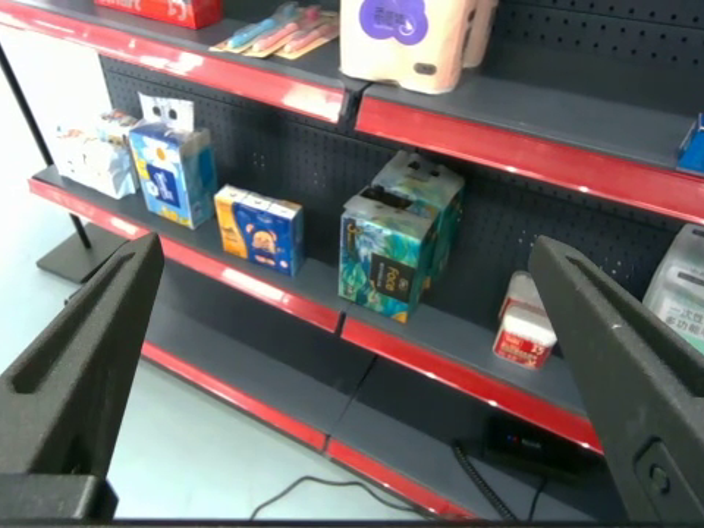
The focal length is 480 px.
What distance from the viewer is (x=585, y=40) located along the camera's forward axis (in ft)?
2.285

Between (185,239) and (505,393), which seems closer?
(505,393)

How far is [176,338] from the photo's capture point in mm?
1164

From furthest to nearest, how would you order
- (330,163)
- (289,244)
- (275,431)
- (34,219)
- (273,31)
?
(34,219), (275,431), (330,163), (289,244), (273,31)

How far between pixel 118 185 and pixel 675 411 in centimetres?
107.1

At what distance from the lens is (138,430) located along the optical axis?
1100mm

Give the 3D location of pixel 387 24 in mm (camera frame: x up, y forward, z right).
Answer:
(272, 555, 39)

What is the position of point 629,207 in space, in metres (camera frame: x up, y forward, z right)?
(0.087, 0.787, 0.429)

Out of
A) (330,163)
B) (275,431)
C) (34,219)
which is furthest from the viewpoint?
(34,219)

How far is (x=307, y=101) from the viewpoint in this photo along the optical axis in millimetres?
604

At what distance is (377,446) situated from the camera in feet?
3.337

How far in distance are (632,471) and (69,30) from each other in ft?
2.913

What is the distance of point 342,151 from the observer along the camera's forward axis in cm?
94.0

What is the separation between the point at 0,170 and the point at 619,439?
2237mm

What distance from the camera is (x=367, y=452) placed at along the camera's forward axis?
3.302ft

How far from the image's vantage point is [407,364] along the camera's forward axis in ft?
2.630

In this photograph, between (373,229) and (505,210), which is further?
(505,210)

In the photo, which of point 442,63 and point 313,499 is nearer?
point 442,63

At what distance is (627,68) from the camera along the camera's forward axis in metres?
0.676

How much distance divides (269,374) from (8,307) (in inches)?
32.61

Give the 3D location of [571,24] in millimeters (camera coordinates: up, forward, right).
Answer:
(331, 694, 300)

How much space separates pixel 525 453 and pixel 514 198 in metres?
0.544

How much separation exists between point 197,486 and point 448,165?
0.850 m
